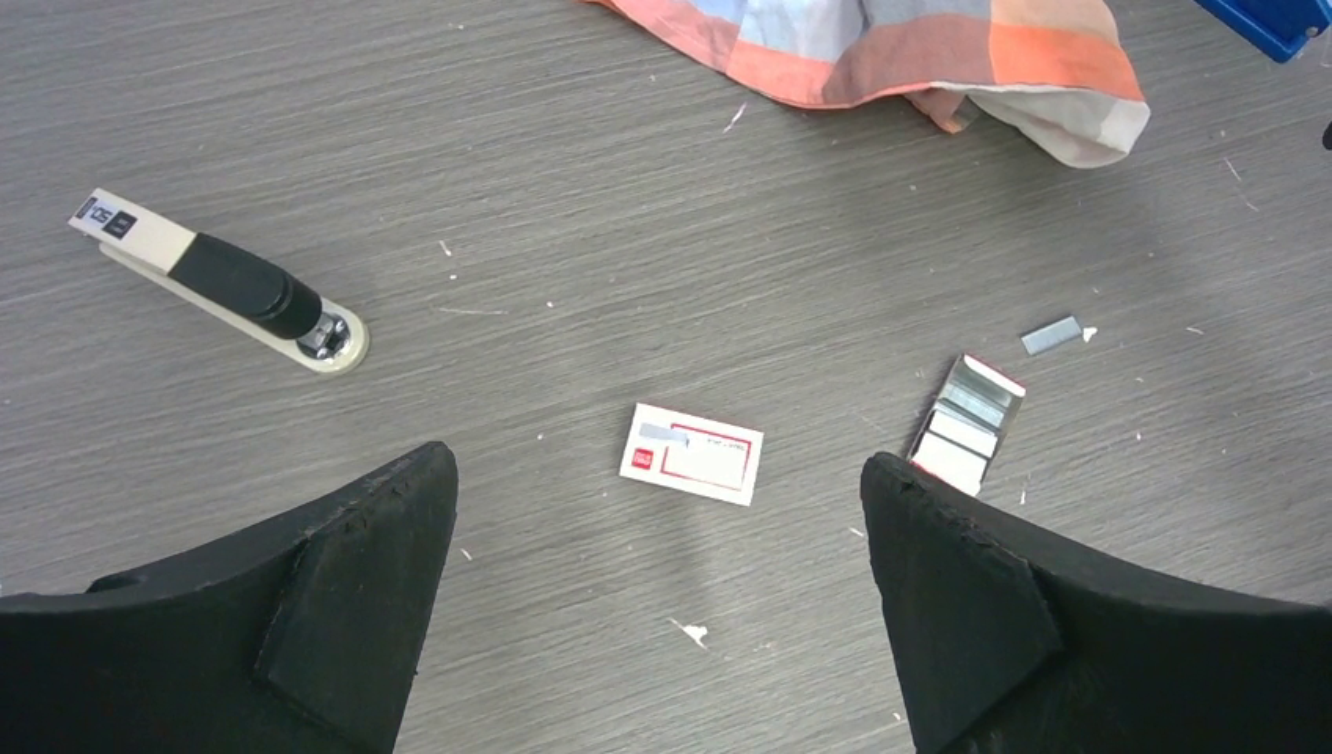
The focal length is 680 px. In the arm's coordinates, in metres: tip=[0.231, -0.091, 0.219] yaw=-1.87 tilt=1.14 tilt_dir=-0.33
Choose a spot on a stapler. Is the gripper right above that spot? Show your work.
Stapler: at (233, 283)
Spot straight below the gripper: (637, 521)
Error right in the image ~ -0.180 m
Error up in the image ~ 0.098 m
Image right, in the arm's axes = (cos(yaw), sin(yaw)) = (cos(-1.87), sin(-1.87)) = (-0.295, -0.956)
Image up, in the arm's axes = (-sin(yaw), cos(yaw)) = (0.956, -0.295)
Move = error right * image right + error up * image up = -0.180 * (-0.295, -0.956) + 0.098 * (0.956, -0.295) = (0.147, 0.143) m
Goal = tip + move = (0.231, -0.091) + (0.147, 0.143) = (0.378, 0.052) m
Distance to move = sqrt(0.147**2 + 0.143**2) = 0.205 m
Lined up (within 0.02 m)? 0.205 >= 0.02, so no
